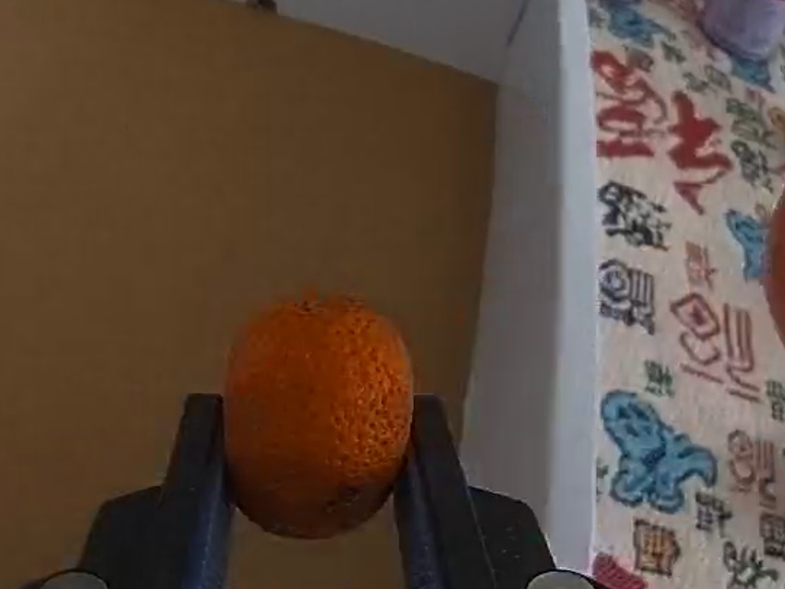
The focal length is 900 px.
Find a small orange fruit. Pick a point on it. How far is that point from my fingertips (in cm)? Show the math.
Where the fingertips would meet: pixel (305, 426), depth ≈ 13.1 cm
Small orange fruit: pixel (321, 375), depth ≈ 10.9 cm
Ahead = object depth − fingertip depth = 10.9 − 13.1 = -2.2 cm
Right of the fingertips ≈ 0.2 cm
Down from the fingertips ≈ -1.2 cm
Straight-line distance = √(ahead² + right² + down²) = √((-2.2)² + 0.2² + (-1.2)²) = 2.5 cm
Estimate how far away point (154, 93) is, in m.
0.444
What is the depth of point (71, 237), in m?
0.371
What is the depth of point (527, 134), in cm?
39.8
